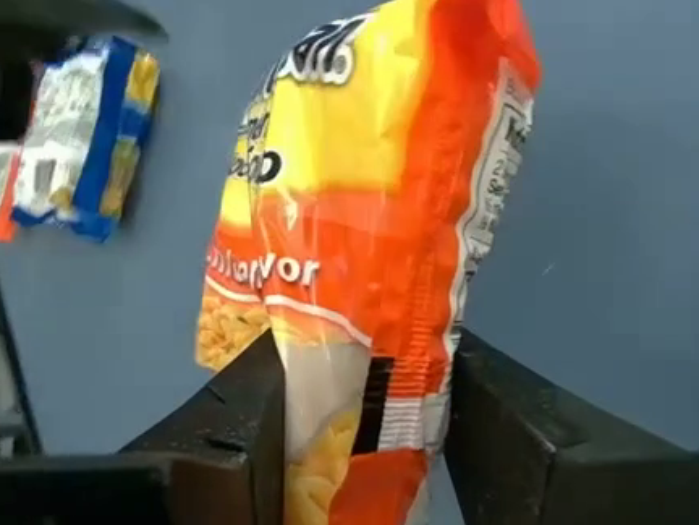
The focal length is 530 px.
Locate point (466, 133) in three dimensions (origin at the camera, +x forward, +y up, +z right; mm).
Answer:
(74, 18, 16)

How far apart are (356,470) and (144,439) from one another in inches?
1.19

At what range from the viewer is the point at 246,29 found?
0.246m

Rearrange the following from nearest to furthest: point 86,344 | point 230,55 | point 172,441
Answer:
point 172,441, point 230,55, point 86,344

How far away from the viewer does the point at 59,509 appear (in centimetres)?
3.4

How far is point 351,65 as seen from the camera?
0.238 ft

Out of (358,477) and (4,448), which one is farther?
(4,448)

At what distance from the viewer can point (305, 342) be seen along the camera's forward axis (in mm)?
74

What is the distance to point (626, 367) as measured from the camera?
0.127m

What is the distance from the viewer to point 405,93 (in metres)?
0.069

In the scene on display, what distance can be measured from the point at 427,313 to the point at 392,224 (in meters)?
0.014

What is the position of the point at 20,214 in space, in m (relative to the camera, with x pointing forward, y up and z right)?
(0.334, 0.031, -0.216)

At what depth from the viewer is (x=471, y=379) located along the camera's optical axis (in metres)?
0.085

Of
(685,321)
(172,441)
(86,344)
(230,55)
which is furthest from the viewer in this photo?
(86,344)

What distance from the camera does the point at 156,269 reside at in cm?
25.8

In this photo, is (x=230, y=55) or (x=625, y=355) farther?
(x=230, y=55)

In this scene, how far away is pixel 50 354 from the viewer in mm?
316

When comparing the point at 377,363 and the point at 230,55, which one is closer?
the point at 377,363

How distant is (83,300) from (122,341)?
55 millimetres

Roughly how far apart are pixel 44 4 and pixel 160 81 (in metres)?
0.143

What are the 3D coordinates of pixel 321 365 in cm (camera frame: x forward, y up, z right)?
(7.3, -1.4, -0.4)

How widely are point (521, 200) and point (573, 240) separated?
19 millimetres
